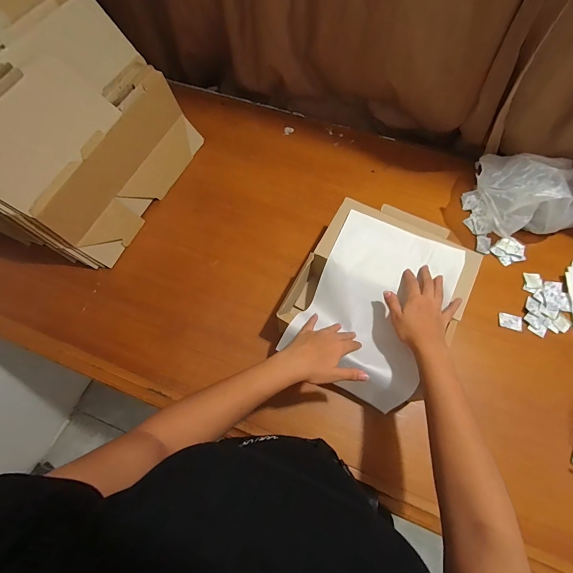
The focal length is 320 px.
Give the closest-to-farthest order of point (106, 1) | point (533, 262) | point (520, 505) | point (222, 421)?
point (222, 421) < point (520, 505) < point (533, 262) < point (106, 1)

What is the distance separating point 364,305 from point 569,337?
0.407m

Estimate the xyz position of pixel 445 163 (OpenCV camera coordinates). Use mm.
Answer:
(391, -302, 777)

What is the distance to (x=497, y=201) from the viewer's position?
0.599 metres

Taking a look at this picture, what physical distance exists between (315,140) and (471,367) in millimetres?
637

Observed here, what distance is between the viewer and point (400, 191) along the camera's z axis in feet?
2.455

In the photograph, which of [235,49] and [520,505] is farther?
[235,49]

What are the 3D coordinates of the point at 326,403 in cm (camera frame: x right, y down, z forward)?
(7.1, 21.0, 56.5)

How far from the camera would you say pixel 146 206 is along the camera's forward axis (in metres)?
0.735

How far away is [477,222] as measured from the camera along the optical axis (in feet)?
2.283

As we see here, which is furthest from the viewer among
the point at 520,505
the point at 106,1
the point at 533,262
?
the point at 106,1

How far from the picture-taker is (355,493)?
0.416m

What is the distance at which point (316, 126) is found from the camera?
2.748 feet

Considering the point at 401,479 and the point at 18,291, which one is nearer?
the point at 401,479

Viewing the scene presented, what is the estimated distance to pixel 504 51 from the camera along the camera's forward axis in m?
0.534

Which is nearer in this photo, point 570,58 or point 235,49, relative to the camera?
point 570,58

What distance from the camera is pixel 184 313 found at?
2.144 ft

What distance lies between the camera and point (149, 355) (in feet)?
2.050

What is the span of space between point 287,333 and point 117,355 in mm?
359

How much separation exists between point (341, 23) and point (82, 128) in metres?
0.552

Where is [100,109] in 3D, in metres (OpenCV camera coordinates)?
(-0.364, -0.345, 0.617)

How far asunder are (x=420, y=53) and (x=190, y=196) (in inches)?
22.39

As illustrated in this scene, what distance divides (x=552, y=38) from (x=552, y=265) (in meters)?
0.404
